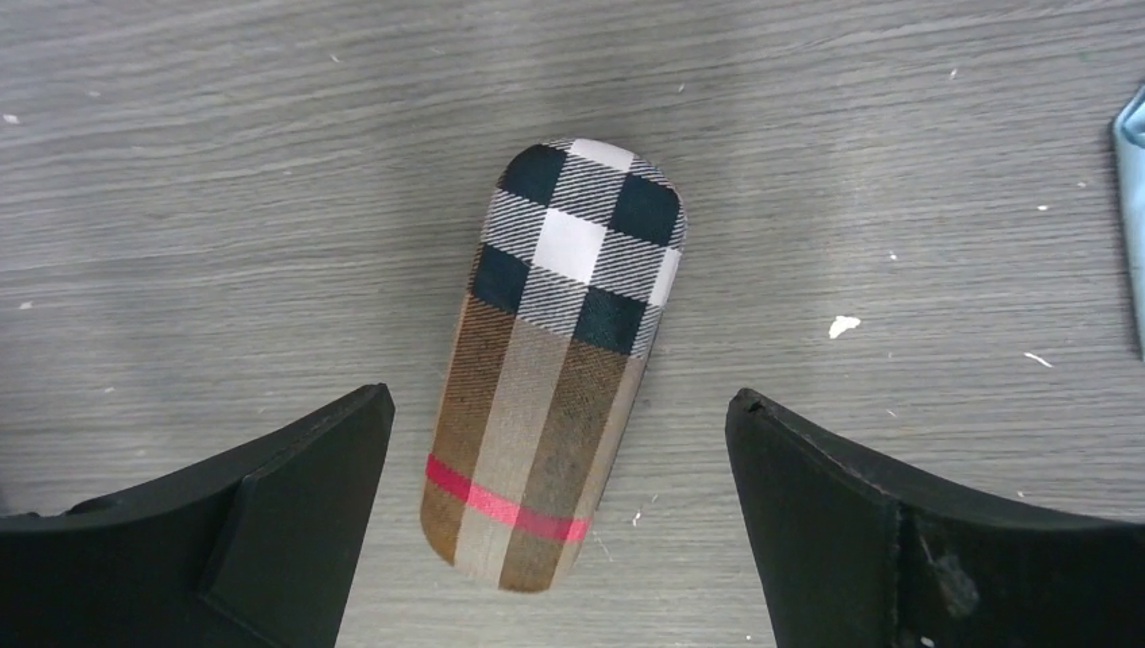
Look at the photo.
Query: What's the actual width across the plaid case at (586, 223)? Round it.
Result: Probably around 6 centimeters.
